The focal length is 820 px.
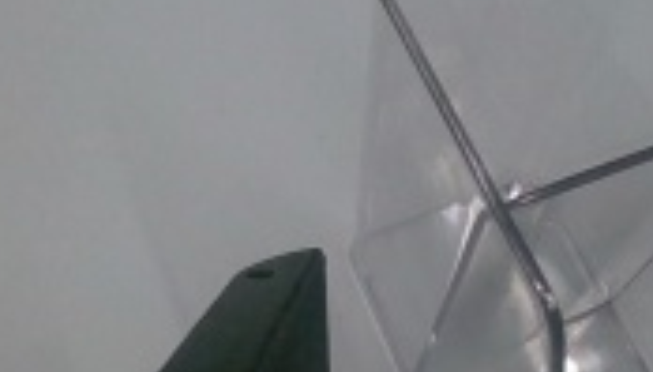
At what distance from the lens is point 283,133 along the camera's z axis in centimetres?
23.3

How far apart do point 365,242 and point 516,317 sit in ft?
0.273

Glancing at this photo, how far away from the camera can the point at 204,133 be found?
0.760 ft

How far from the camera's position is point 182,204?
22.1 cm

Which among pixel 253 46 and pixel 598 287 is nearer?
pixel 598 287

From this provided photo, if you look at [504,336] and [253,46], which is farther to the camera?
[253,46]

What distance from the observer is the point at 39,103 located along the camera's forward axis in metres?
0.233

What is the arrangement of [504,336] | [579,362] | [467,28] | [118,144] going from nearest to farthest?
[504,336], [467,28], [579,362], [118,144]

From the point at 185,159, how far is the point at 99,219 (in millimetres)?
27

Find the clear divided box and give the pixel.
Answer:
(594, 272)

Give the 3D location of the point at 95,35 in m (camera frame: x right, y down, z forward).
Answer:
(-0.063, -0.041, 0.244)

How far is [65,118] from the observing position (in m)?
0.231

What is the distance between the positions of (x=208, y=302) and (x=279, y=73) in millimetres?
72

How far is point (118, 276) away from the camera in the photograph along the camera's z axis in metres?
0.211

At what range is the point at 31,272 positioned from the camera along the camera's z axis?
0.211m

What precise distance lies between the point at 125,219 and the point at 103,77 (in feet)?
0.145

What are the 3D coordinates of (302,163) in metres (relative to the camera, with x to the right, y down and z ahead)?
(-0.006, -0.006, 0.229)

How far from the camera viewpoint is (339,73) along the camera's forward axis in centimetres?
24.3
